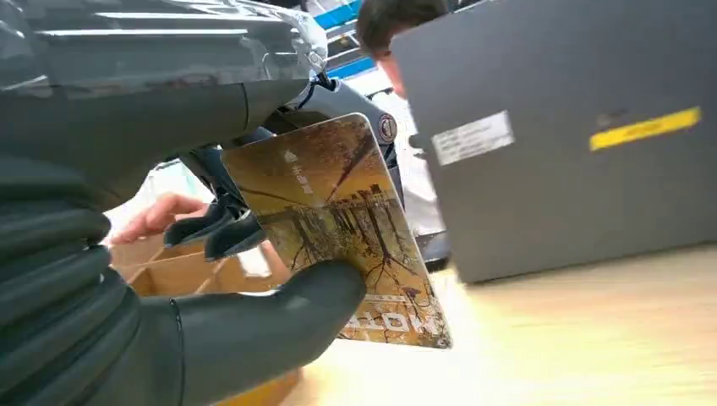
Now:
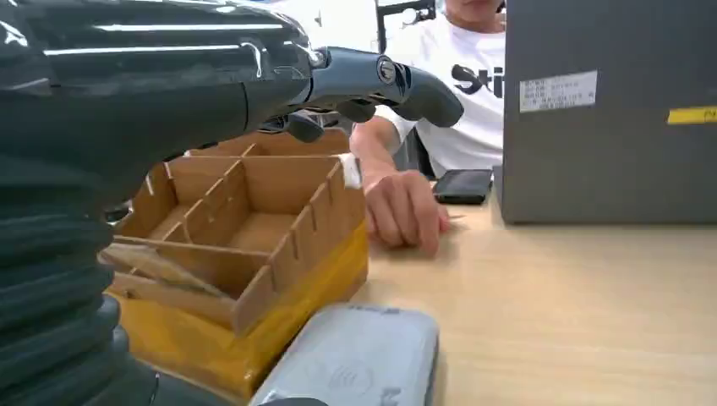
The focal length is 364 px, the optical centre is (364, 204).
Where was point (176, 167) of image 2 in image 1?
hidden
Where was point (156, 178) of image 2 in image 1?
hidden
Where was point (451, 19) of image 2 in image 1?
[401, 92]
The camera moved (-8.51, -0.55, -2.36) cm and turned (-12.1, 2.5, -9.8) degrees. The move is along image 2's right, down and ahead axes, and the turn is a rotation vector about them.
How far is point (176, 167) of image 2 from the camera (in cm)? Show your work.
Match in image 1: hidden, so can't triangulate
Depth by eye ≈ 33.7 cm
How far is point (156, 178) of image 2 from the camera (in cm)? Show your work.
Match in image 1: hidden, so can't triangulate
Depth by eye ≈ 33.6 cm
